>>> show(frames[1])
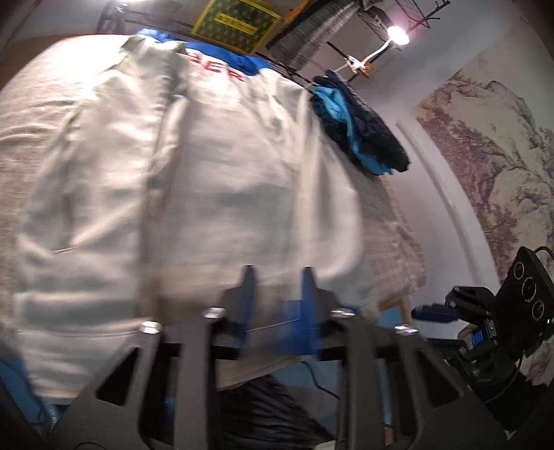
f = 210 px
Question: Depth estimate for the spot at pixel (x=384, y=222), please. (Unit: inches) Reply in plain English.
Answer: The camera is separated from the spot at pixel (x=384, y=222) by 19.5 inches.

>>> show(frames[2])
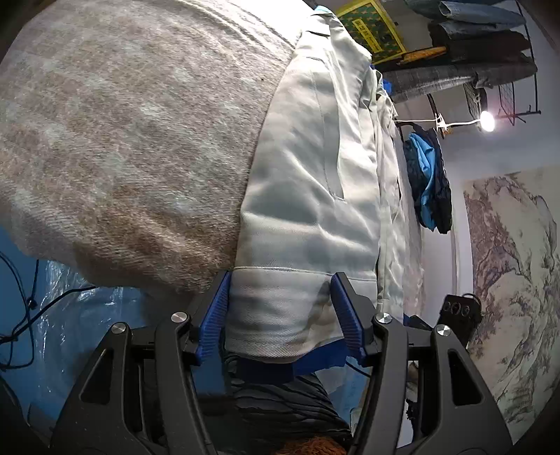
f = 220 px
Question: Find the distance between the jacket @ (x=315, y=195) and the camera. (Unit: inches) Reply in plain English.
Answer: In camera coordinates, the jacket @ (x=315, y=195) has a depth of 5.0 inches.

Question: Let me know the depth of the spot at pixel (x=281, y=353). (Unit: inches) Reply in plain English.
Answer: From the lens, the spot at pixel (x=281, y=353) is about 3.7 inches away.

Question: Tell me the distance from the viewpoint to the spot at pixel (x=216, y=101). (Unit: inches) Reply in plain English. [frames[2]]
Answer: Relative to the camera, the spot at pixel (x=216, y=101) sits at a depth of 5.0 inches.

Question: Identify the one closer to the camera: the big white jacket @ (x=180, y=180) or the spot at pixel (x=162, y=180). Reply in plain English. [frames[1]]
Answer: Between the big white jacket @ (x=180, y=180) and the spot at pixel (x=162, y=180), the one closer to the camera is the spot at pixel (x=162, y=180).

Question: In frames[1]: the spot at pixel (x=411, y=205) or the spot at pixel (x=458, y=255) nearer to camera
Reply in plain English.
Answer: Weighing the spot at pixel (x=411, y=205) against the spot at pixel (x=458, y=255) for camera distance, the nearer is the spot at pixel (x=458, y=255).

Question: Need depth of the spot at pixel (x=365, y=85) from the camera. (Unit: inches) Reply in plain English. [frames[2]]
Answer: The spot at pixel (x=365, y=85) appears at a camera distance of 11.2 inches.

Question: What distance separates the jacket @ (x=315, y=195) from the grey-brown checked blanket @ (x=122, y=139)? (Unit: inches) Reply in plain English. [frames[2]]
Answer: From the jacket @ (x=315, y=195) to the grey-brown checked blanket @ (x=122, y=139) it is 4.5 inches.

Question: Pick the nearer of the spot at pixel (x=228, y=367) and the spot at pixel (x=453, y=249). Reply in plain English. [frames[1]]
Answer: Looking at the spot at pixel (x=228, y=367) and the spot at pixel (x=453, y=249), the camera sits closer to the spot at pixel (x=228, y=367).

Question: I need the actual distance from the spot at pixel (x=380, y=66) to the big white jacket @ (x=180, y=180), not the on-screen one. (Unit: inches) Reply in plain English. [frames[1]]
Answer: The spot at pixel (x=380, y=66) and the big white jacket @ (x=180, y=180) sit about 76.0 inches from each other.

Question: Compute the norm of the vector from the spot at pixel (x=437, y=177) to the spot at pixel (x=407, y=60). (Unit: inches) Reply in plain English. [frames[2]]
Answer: The spot at pixel (x=437, y=177) and the spot at pixel (x=407, y=60) sit about 29.1 inches from each other.

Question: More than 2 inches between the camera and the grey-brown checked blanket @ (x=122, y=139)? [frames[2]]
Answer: Yes

